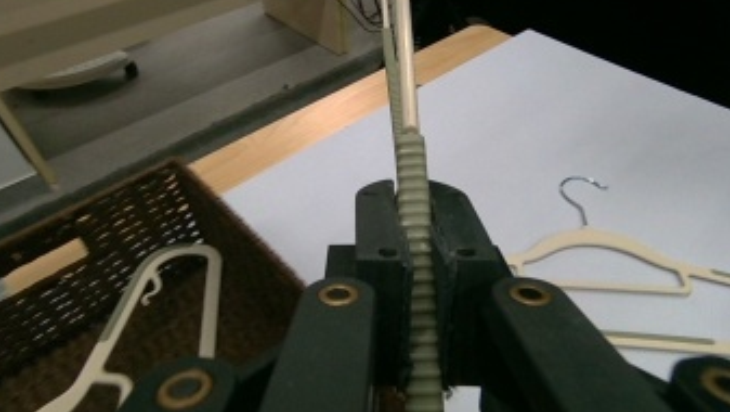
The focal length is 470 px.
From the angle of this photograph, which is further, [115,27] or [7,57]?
[115,27]

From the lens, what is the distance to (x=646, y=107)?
0.617 metres

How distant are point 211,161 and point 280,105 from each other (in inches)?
44.94

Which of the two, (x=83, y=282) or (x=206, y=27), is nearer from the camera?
(x=83, y=282)

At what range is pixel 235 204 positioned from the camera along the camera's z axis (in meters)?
0.511

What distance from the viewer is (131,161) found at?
148.6 centimetres

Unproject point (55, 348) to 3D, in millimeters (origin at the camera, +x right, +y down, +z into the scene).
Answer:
(-259, 118, 391)

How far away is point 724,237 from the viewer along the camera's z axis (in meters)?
0.466

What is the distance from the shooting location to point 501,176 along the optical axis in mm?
532

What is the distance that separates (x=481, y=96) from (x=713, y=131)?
284 millimetres

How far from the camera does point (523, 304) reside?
0.231ft

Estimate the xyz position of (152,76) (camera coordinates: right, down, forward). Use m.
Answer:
(-0.836, -0.508, 1.823)

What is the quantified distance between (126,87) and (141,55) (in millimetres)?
242

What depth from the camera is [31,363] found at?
38.1 centimetres

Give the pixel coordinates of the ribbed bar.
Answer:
(419, 291)

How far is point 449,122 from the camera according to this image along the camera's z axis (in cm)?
60.3

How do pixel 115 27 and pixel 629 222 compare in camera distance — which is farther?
pixel 115 27

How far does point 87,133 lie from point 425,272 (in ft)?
5.906
